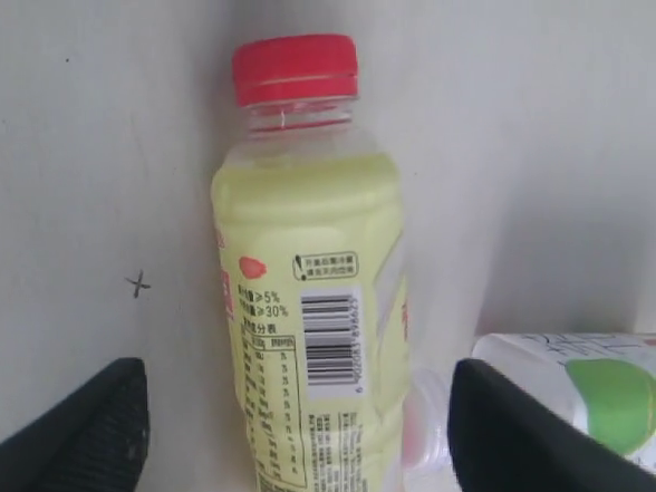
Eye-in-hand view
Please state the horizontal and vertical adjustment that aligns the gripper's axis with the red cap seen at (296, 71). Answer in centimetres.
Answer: left by 0.1, then up by 6.5
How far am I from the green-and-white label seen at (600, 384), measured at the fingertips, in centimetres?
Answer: 16.2
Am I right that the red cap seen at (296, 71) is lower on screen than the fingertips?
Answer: no
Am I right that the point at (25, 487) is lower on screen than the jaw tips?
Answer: yes
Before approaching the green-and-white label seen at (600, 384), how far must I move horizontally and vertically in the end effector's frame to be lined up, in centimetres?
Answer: right by 12.2, then down by 5.7
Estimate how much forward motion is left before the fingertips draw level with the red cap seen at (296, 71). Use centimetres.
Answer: 6.8
